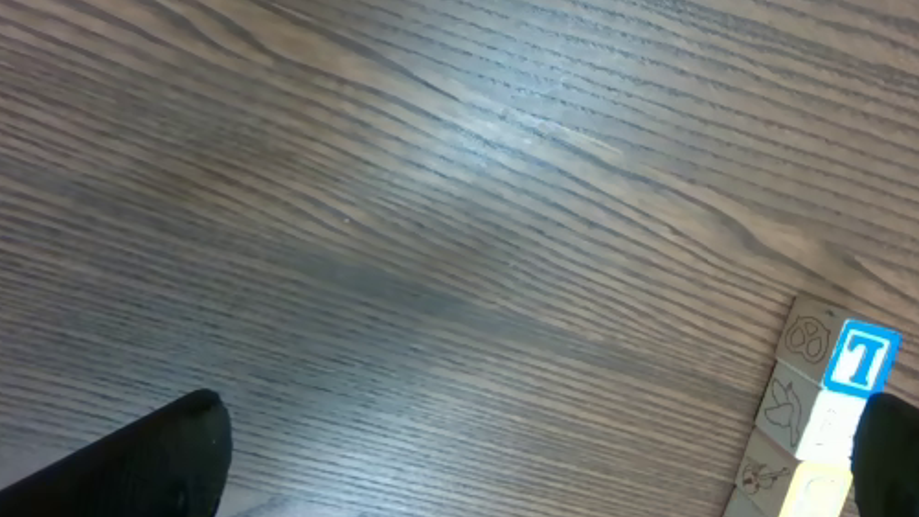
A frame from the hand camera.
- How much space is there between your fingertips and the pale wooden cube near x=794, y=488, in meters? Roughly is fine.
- Approx. 0.19 meters
